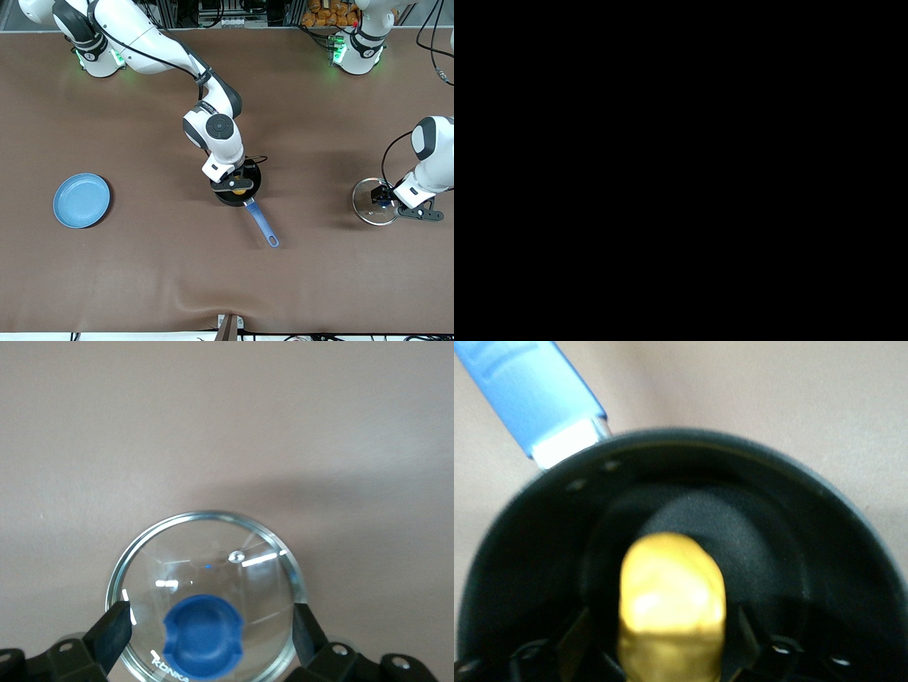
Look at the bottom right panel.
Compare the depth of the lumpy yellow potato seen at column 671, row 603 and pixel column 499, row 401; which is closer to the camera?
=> pixel column 499, row 401
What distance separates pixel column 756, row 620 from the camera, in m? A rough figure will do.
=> 0.13 metres
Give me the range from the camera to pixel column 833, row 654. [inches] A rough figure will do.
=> 4 inches
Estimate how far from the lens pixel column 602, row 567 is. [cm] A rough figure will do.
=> 17 centimetres
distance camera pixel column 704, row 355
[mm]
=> 177 millimetres
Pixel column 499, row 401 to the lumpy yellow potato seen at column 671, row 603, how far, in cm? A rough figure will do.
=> 11 centimetres
